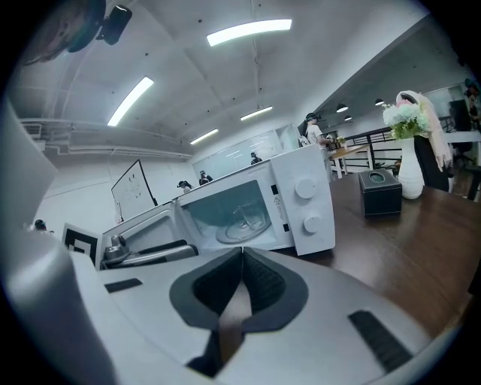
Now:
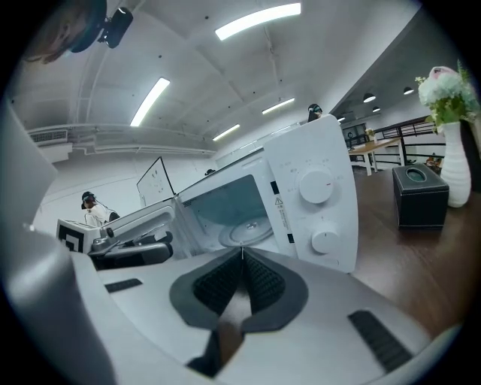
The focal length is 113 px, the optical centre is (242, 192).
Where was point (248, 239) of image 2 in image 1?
[243, 236]
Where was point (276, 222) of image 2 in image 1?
[274, 215]
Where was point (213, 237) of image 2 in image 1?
[210, 237]
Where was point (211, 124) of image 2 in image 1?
[189, 127]
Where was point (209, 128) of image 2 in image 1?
[187, 132]
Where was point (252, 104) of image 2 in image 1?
[231, 110]
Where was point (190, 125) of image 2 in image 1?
[168, 128]
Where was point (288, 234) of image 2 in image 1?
[284, 225]
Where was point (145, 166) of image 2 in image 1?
[120, 169]
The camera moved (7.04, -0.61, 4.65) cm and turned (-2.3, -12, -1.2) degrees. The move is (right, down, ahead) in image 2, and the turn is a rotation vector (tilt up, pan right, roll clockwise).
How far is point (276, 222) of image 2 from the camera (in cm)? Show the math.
In image 1: (274, 215)
Lens distortion: small
Corrected for the turn = (274, 215) rotated by (2.3, 12, 1.2) degrees = (301, 213)
Shift in x = 301 - 276 = 25 px
Pixels from centre = 301 - 242 = 59 px
Depth = (focal length * move right - pixels from centre * move ahead) / shift = (113 * 7.04 - 59 * 4.65) / 25 = (795.52 - 274.35) / 25 = 521.17 / 25 = 20.8 cm
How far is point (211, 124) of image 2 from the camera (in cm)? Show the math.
In image 1: (189, 127)
Lens distortion: too large to triangulate
Depth ≈ 468.9 cm
